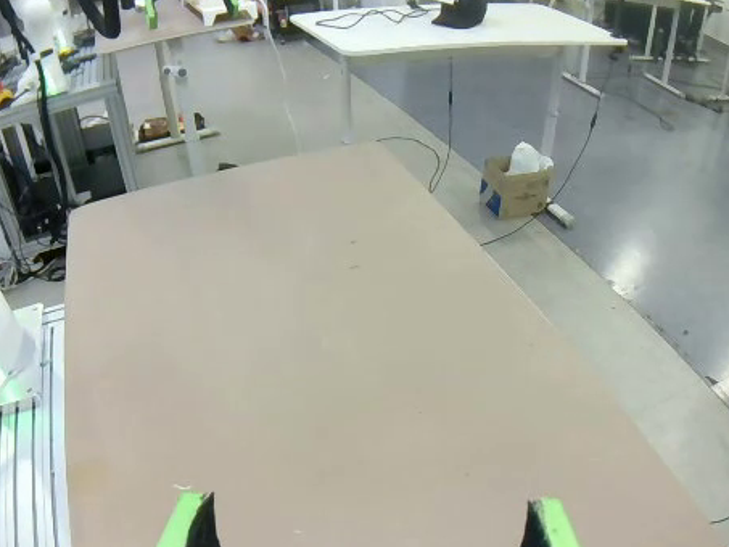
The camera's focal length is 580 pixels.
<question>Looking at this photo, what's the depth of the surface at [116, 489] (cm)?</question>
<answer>Around 52.3 centimetres.</answer>
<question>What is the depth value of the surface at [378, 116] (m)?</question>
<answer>3.584 metres, roughly.</answer>
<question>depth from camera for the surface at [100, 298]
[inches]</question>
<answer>Around 30.3 inches.</answer>
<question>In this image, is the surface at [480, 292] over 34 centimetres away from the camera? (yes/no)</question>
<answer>yes</answer>
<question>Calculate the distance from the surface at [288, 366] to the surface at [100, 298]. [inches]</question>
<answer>Close to 12.5 inches.</answer>
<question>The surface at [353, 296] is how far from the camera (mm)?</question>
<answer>I'd say 760 millimetres.</answer>
